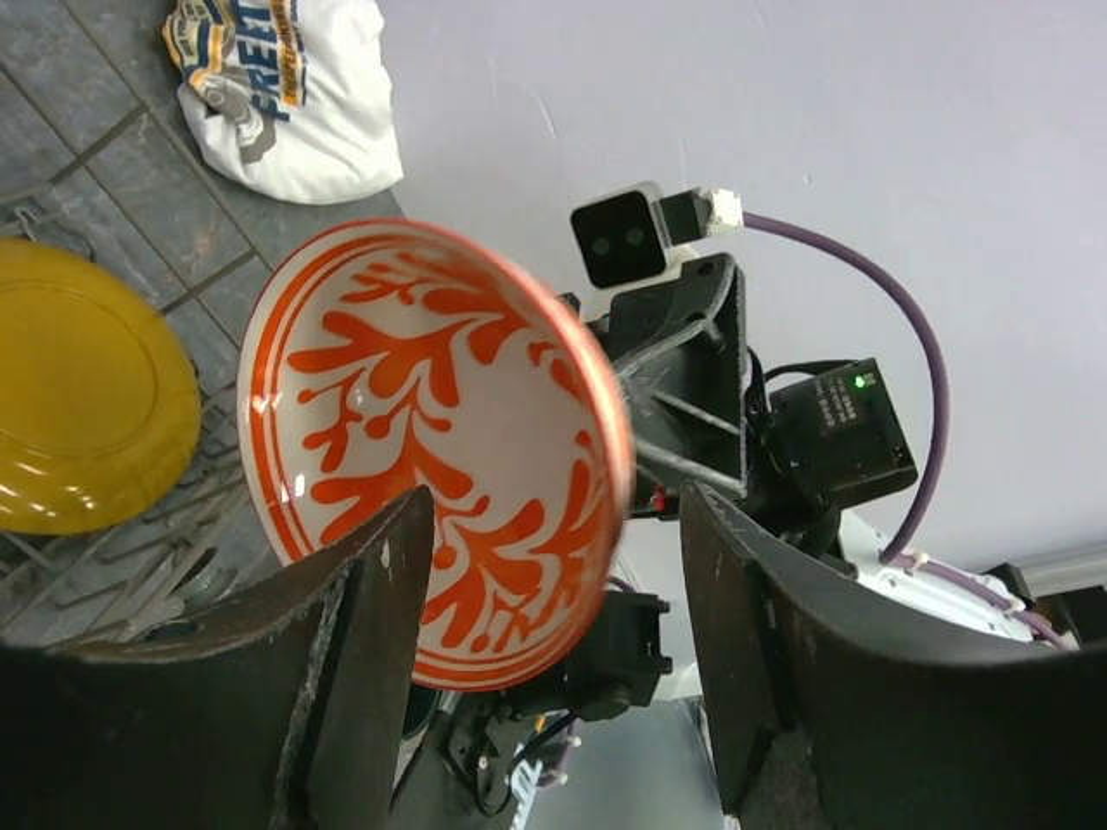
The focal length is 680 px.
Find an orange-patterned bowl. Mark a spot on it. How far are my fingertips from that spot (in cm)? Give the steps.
Where the fingertips would meet: pixel (555, 502), depth ≈ 14.9 cm
Orange-patterned bowl: pixel (409, 358), depth ≈ 19.6 cm
Ahead = object depth − fingertip depth = 19.6 − 14.9 = 4.7 cm
Right of the fingertips ≈ -4.3 cm
Down from the fingertips ≈ -3.6 cm
Total distance = √(ahead² + right² + down²) = √(4.7² + (-4.3)² + (-3.6)²) = 7.3 cm
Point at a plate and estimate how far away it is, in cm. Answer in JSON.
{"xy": [97, 381], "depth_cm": 32.9}
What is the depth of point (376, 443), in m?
0.204
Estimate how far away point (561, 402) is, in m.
0.185
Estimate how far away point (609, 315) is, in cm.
30.9
